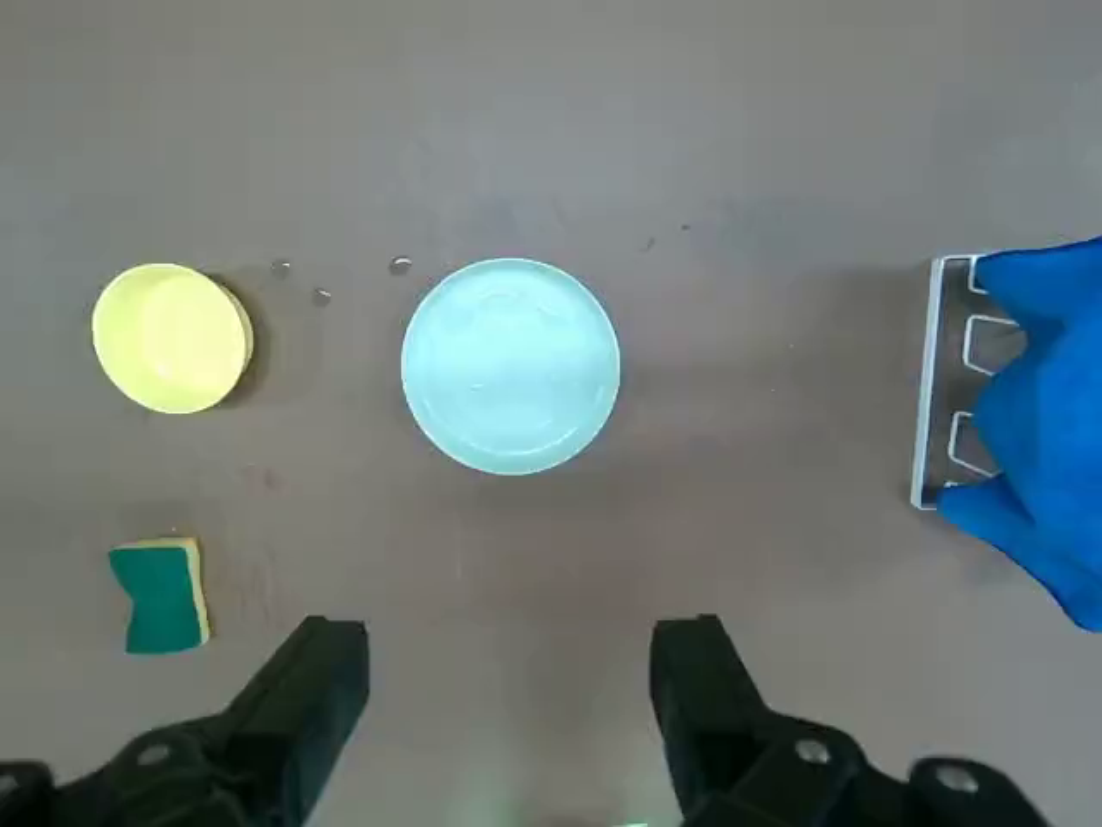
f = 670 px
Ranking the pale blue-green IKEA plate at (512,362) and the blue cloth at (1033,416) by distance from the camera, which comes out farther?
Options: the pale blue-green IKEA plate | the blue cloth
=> the pale blue-green IKEA plate
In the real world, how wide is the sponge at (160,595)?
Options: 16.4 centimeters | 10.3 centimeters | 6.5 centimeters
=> 6.5 centimeters
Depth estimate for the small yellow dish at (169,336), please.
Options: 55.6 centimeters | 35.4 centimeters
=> 55.6 centimeters
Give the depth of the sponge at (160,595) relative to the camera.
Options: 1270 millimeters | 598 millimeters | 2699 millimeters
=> 598 millimeters
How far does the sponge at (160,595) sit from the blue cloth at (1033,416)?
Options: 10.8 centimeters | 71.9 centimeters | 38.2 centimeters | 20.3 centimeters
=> 71.9 centimeters
